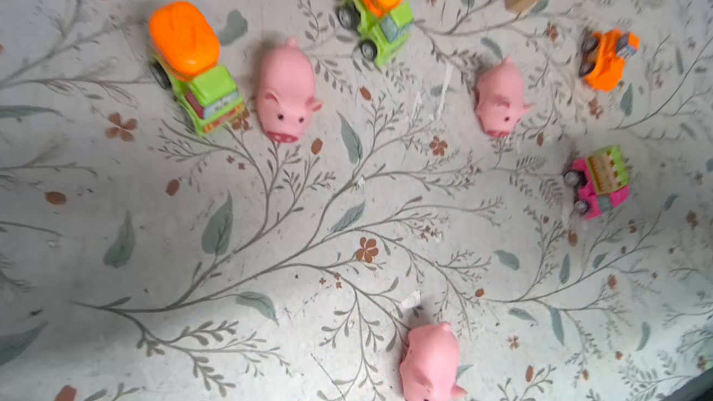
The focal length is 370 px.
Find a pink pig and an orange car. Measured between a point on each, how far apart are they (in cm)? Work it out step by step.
Pink pig: pixel (429, 386), depth ≈ 20.7 cm
Orange car: pixel (608, 47), depth ≈ 31.2 cm
Difference in the image plane ≈ 28.4 cm
Depth difference = 31.2 − 20.7 = 10.5 cm
Distance = √(difference in the image plane² + depth difference²) = √(28.4² + 10.5²) = 30.3 cm
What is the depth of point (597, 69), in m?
0.31
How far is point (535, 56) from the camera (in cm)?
30.6
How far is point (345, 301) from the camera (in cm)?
22.1
